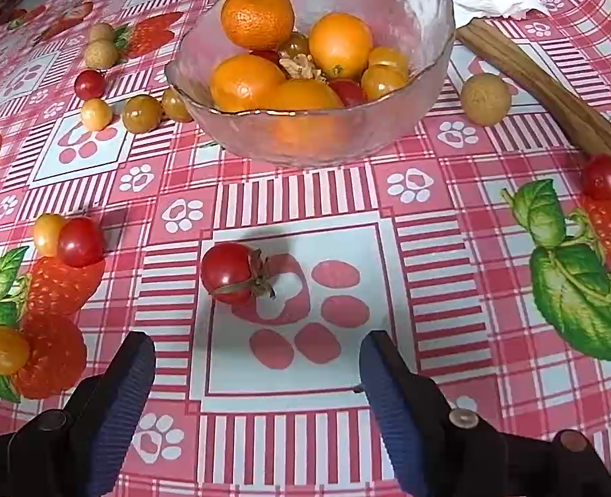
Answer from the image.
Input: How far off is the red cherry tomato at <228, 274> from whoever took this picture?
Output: approximately 13.1 cm
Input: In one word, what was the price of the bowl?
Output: Unknown
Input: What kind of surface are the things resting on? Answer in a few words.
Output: A patterned tablecloth
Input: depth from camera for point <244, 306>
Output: approximately 14.4 cm
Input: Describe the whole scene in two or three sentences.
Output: A clear bowl holding orange citrus fruits and small tomatoes sits on a pink, red and white cloth printed with paw prints, strawberries and leaves. Small red and yellowish tomatoes and some round brown items are scattered around it, with a long wooden utensil on the right. Two dark gripper fingers reach in from the bottom, with a red tomato with a green stem lying just beyond them.
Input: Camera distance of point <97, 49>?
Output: approximately 24.2 cm
